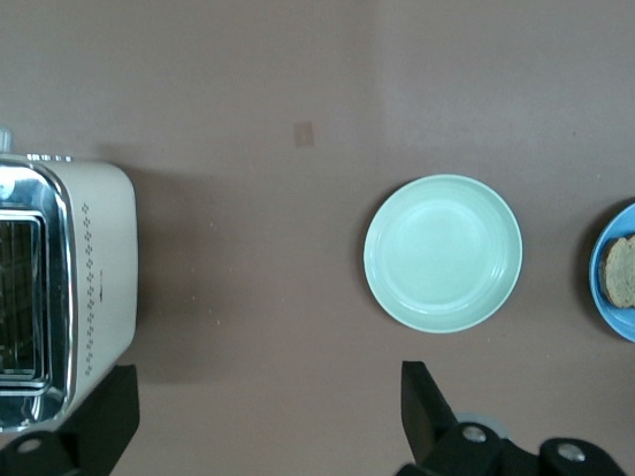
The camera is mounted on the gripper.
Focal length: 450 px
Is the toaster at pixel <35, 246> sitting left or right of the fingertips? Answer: Left.
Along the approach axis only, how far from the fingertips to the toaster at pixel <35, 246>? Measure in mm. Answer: 220 millimetres.
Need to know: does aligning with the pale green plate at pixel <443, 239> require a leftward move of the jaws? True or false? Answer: False.
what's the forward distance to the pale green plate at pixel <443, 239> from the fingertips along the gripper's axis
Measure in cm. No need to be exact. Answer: 40 centimetres.
